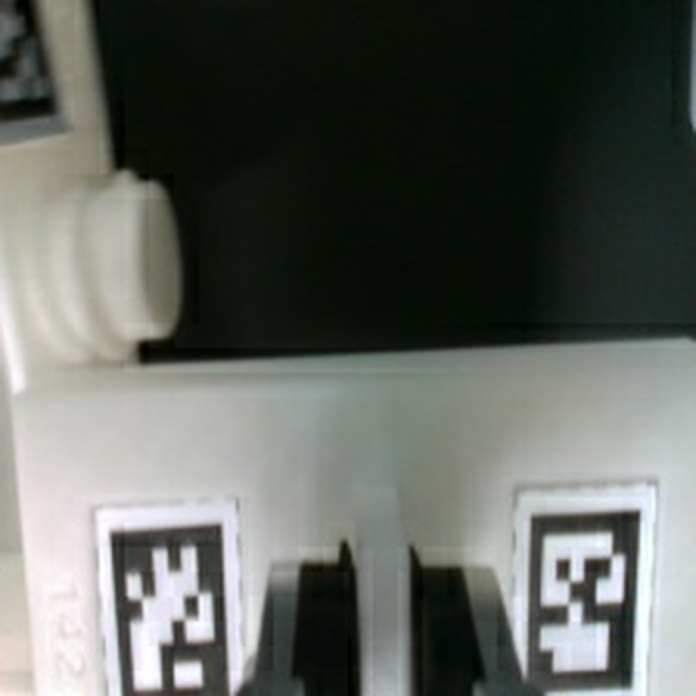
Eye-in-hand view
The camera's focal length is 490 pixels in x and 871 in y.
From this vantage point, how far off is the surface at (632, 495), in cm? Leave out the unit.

8.5

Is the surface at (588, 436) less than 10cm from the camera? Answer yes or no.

yes

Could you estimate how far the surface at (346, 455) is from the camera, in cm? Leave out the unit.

8.4

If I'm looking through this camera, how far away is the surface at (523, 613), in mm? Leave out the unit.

86

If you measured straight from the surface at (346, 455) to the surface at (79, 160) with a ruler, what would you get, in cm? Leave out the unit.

8.6

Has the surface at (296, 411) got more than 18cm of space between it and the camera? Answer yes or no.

no

